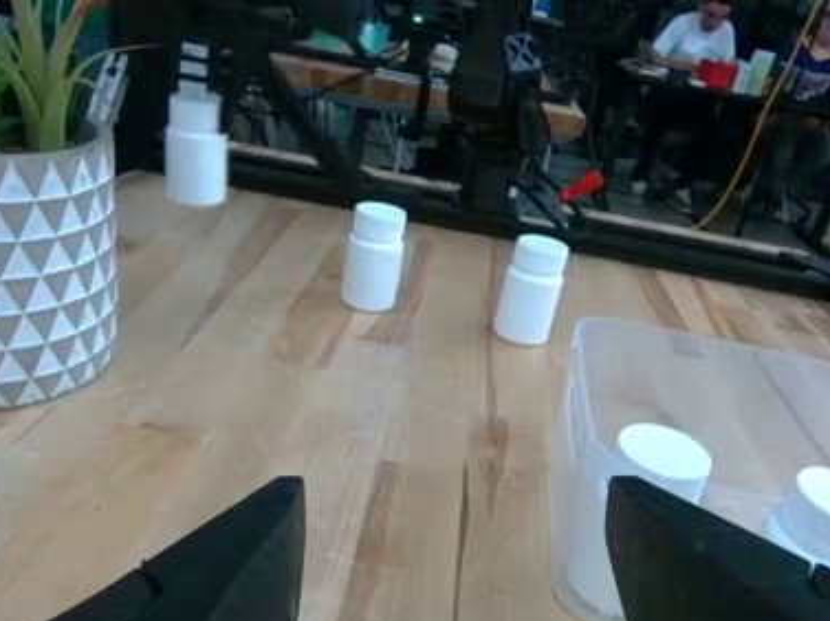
Question: gripper goes 9.8 inches forward, fingertips short of the bottle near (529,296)?
Answer: yes

Question: Which horizontal direction in the frame should the gripper slide to line up with the bottle?
Answer: right

